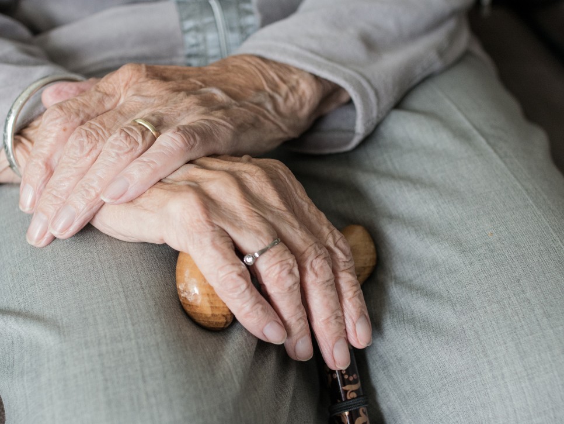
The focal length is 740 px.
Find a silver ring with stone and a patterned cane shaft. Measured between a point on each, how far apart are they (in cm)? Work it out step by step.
Silver ring with stone: at (254, 255), depth ≈ 34.6 cm
Patterned cane shaft: at (347, 395), depth ≈ 37.6 cm
Offset in the image plane ≈ 8.5 cm
Depth offset = 37.6 − 34.6 = 3.0 cm
Straight-line distance = √(offset in the image plane² + depth offset²) = √(8.5² + 3.0²) = 9.0 cm
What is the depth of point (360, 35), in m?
0.476
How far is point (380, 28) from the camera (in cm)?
48.4
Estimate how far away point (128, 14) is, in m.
0.484
